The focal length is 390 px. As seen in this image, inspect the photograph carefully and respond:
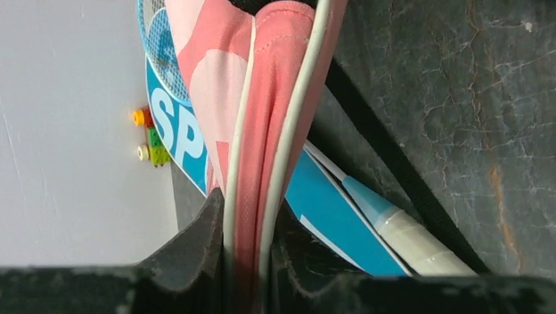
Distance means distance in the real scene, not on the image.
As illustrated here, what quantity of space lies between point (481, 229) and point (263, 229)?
20.9cm

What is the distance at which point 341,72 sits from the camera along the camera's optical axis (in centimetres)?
31.2

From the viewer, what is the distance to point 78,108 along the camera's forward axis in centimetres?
60.0

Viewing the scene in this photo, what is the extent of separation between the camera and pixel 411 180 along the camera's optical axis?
284 mm

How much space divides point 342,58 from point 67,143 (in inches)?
19.51

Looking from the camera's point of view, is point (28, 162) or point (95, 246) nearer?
point (28, 162)

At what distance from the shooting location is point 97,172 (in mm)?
644

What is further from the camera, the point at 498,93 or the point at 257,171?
the point at 498,93

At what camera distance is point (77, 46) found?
578mm

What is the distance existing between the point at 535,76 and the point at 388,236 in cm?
13.5

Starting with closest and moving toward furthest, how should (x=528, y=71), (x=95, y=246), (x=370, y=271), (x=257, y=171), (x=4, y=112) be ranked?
(x=257, y=171), (x=528, y=71), (x=370, y=271), (x=4, y=112), (x=95, y=246)

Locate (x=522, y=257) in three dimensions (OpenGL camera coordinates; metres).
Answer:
(0.143, -0.059, -0.235)

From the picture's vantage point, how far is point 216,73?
0.10 metres

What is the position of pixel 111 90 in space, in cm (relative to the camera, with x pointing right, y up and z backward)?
(-27.9, 11.2, -62.5)

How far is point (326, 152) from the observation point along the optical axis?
0.35 metres

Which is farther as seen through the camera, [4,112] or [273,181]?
[4,112]

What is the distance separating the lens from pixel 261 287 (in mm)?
96

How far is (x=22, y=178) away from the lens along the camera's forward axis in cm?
57.5

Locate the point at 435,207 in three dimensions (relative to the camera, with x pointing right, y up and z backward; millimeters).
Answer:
(108, -35, -274)

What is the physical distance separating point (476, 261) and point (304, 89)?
22.7cm

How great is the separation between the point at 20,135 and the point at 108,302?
2.138 feet

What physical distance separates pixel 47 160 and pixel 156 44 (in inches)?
10.23

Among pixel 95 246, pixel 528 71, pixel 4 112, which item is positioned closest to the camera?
pixel 528 71
